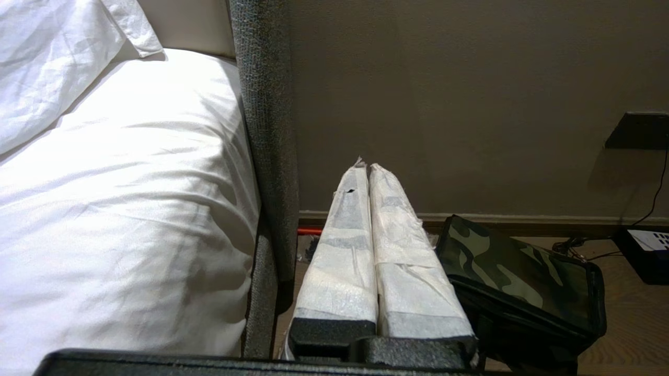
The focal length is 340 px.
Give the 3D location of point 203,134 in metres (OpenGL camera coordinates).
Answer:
(-0.141, 0.064, -0.376)

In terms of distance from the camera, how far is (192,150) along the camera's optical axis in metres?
0.354

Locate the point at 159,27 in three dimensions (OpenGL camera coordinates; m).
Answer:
(-0.231, 0.222, -0.458)

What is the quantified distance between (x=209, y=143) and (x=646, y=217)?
1194 mm

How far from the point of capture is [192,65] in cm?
46.1

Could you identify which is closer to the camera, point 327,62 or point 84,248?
point 84,248

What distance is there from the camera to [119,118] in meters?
0.355

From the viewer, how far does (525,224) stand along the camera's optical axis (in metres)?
0.979

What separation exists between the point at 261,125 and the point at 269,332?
39.1cm

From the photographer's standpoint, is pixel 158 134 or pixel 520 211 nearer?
pixel 158 134

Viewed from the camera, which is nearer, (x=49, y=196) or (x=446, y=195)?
(x=49, y=196)

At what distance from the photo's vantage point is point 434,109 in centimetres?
75.6

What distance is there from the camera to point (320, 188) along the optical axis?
2.997 feet

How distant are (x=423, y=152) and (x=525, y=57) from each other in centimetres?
28.3

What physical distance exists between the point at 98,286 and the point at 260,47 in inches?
11.96

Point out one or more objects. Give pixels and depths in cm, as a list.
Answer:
- bag (523, 271): 70.0 cm

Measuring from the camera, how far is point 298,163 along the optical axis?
2.826 ft

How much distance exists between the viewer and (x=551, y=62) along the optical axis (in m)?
0.681
